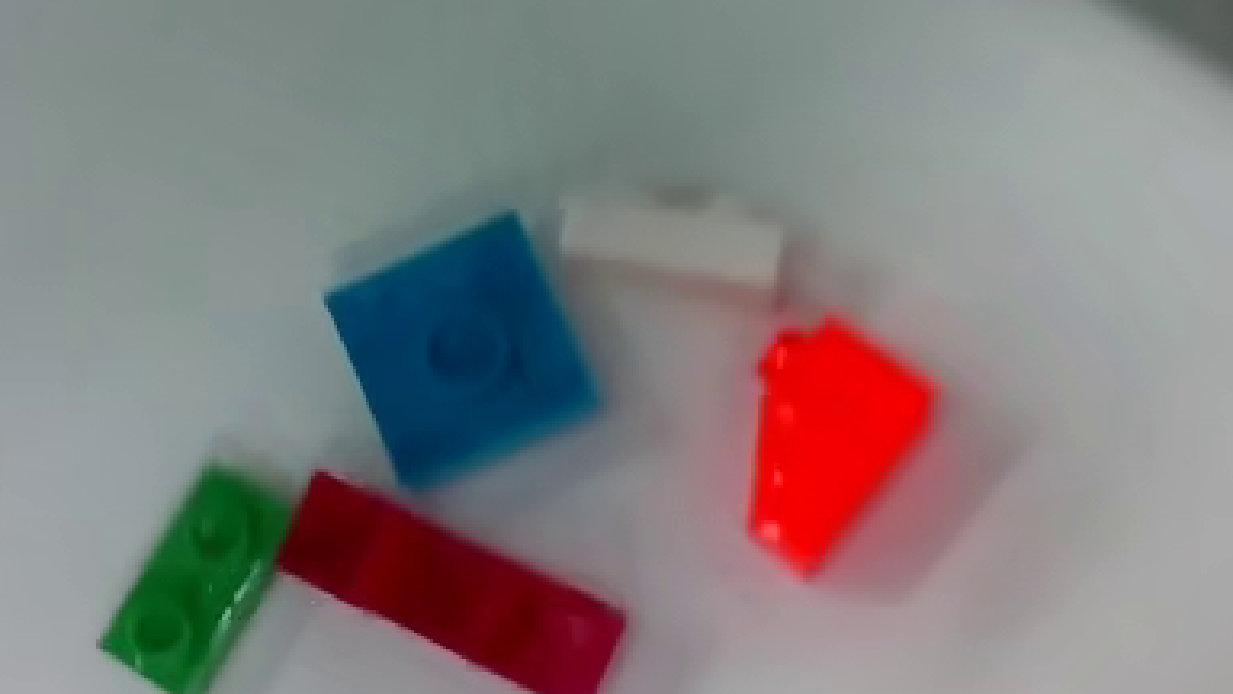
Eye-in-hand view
How broad is the bright red wedge?

2.1 centimeters

How long is the bright red wedge, measured along its longest visible side?

3.0 centimeters

How far off is the blue square at (463, 345) from the dark red bar at (454, 592)?

3.5 centimeters

